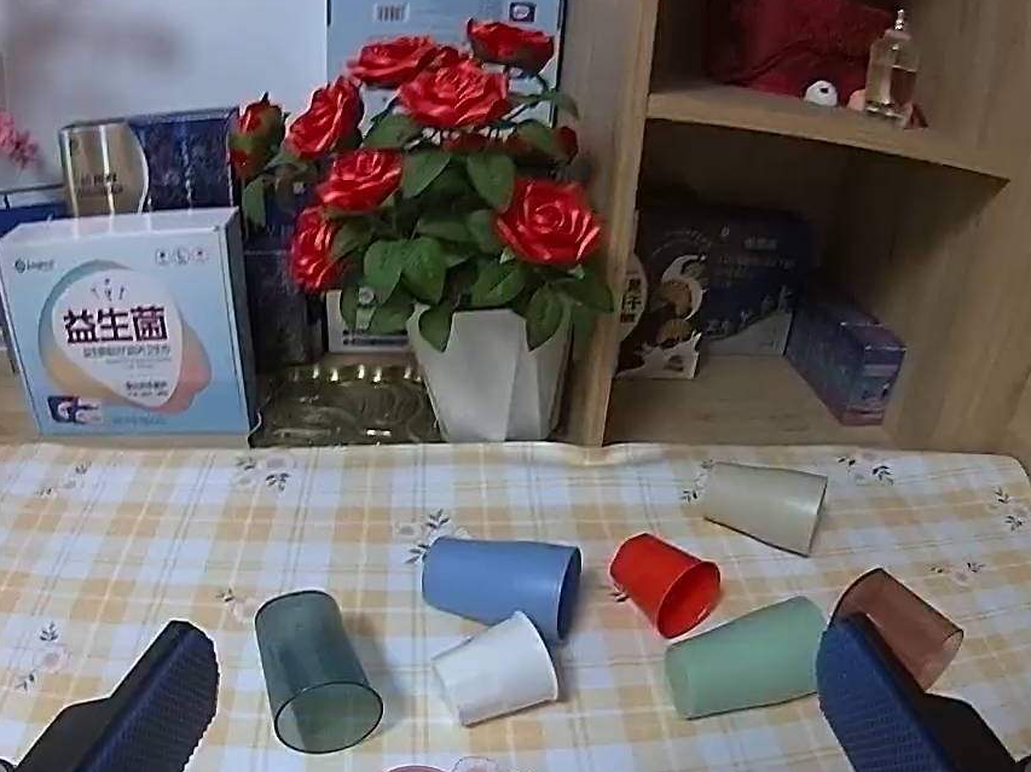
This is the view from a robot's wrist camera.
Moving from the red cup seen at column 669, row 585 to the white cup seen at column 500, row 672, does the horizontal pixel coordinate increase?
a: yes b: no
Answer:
b
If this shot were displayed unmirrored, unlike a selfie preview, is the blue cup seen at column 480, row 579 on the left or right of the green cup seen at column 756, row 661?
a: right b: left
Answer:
b
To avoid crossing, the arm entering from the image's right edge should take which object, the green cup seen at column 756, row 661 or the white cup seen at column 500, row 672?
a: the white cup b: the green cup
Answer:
b
